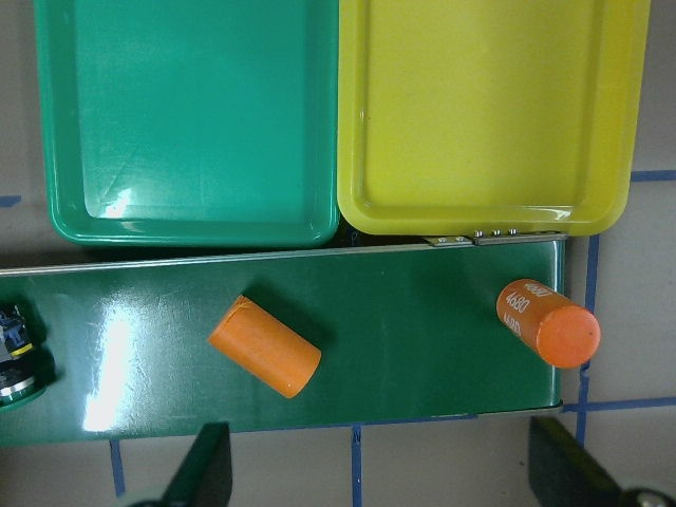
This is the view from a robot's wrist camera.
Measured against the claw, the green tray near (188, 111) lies left.
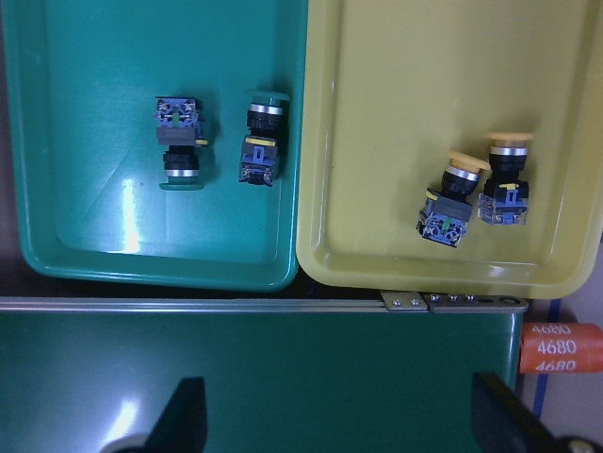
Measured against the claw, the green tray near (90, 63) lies left.
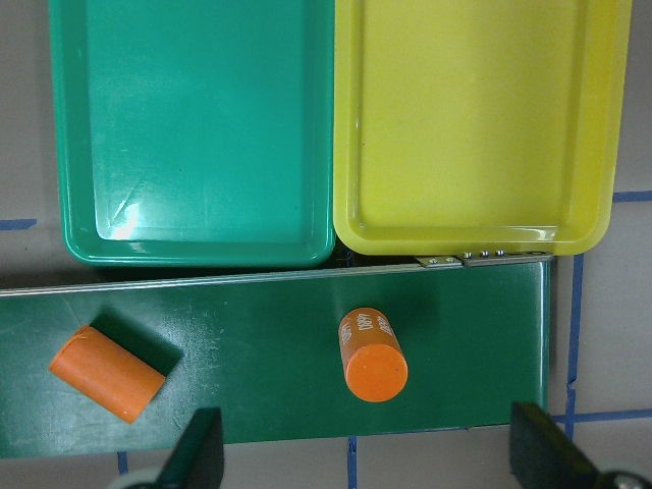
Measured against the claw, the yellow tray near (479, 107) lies right.
